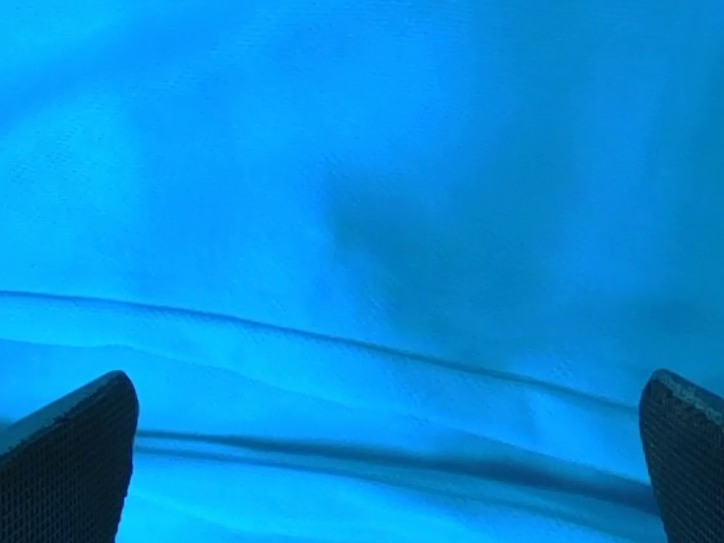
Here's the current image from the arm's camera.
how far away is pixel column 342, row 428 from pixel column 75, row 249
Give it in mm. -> 84
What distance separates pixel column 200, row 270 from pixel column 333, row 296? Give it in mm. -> 35
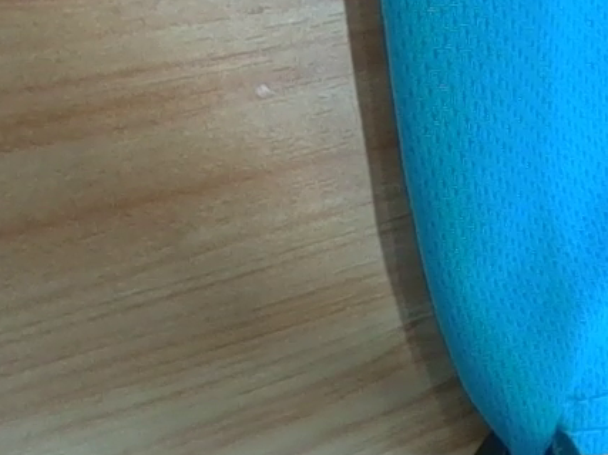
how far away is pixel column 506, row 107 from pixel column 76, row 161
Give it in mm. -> 48
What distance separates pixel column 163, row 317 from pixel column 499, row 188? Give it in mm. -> 43
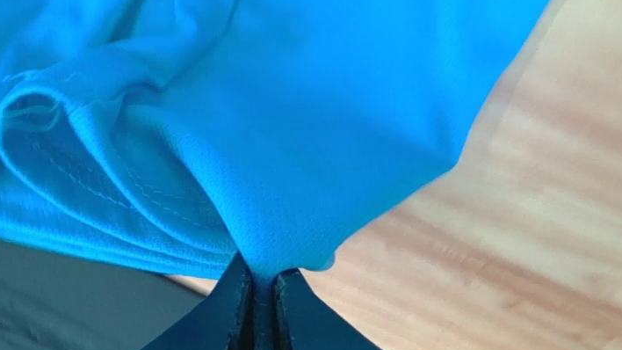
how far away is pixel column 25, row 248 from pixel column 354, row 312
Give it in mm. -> 147
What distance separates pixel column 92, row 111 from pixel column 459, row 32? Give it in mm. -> 118
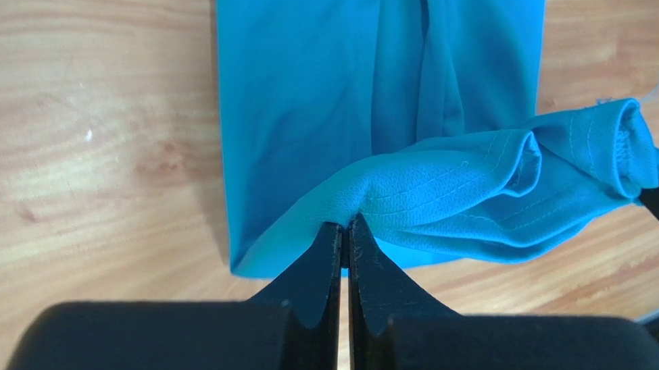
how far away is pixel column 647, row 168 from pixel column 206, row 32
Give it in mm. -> 224
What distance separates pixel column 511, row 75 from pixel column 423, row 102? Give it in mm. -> 73
